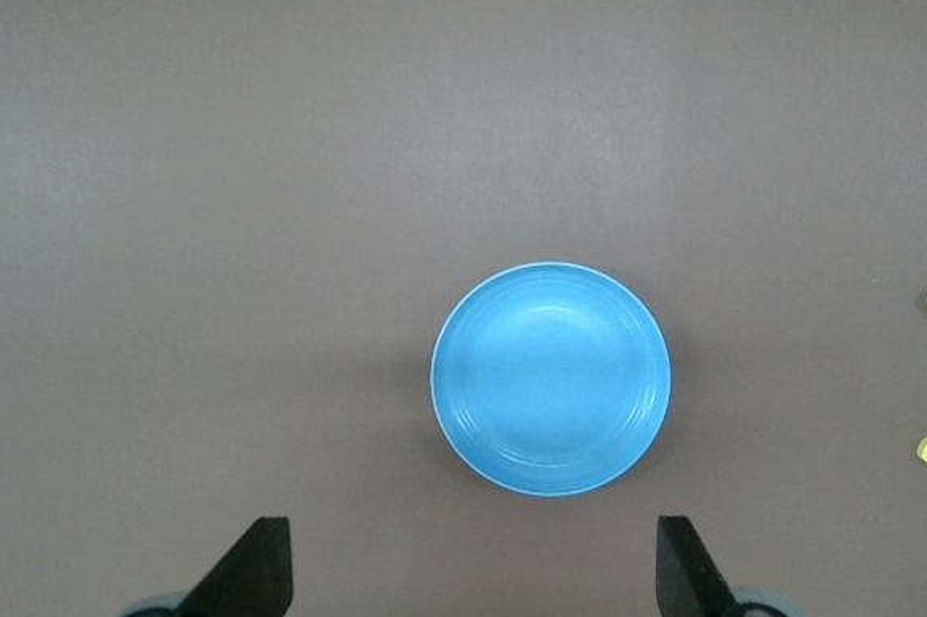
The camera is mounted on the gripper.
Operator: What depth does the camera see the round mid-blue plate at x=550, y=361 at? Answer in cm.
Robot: 52.5 cm
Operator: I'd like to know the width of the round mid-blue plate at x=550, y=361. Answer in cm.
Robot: 19.4 cm
